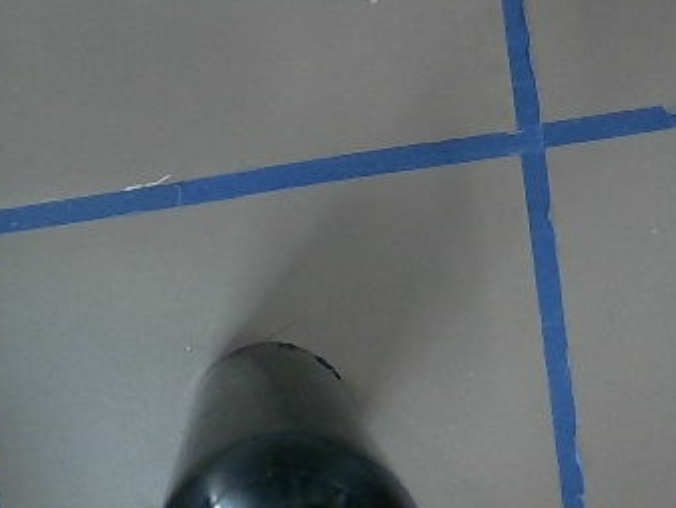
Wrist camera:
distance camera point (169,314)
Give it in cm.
Close to 37.5 centimeters.
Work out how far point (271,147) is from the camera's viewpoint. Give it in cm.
37.2 centimeters from the camera.
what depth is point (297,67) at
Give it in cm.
36.9 centimeters, roughly.
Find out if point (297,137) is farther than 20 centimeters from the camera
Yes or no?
yes
